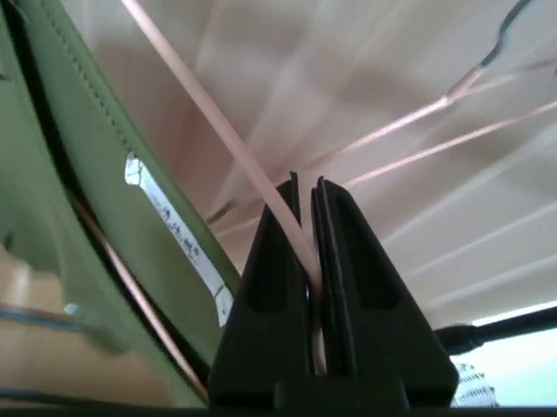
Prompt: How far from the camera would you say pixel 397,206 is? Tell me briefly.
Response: Roughly 71.2 cm from the viewpoint.

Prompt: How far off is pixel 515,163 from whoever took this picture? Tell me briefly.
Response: Its depth is about 56.9 cm.

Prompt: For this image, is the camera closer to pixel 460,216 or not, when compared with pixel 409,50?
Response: No.

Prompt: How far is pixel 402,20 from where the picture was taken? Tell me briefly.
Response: I'd estimate 40.3 cm.

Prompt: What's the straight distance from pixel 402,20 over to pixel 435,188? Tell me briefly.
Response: Around 32.7 cm.

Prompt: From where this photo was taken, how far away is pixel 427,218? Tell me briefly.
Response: I'd estimate 73.2 cm.

